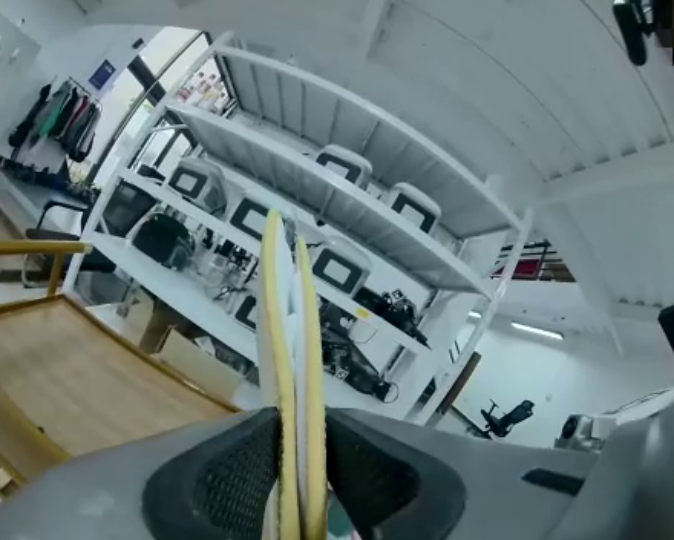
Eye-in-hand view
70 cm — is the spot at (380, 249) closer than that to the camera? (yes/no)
no

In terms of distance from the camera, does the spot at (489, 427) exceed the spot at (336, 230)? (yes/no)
yes

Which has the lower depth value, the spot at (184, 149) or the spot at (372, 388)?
the spot at (372, 388)

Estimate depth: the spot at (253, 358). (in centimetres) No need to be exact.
89 cm

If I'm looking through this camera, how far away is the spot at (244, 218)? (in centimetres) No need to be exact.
99 cm

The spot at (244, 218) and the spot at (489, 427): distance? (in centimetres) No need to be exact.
516 cm

